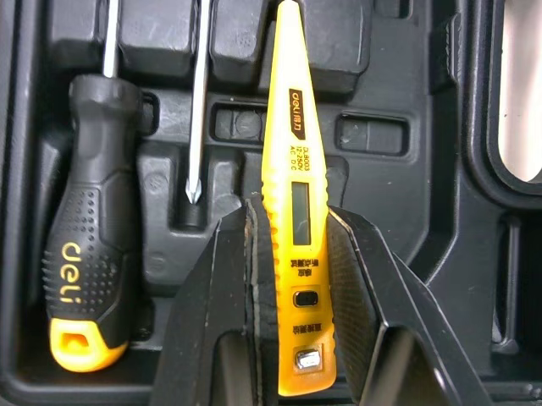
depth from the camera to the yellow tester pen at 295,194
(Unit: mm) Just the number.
90

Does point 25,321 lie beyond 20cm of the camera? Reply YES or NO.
NO

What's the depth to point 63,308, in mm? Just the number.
91

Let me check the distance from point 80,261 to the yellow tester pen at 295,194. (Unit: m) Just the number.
0.062

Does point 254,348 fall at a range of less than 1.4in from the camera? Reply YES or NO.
NO

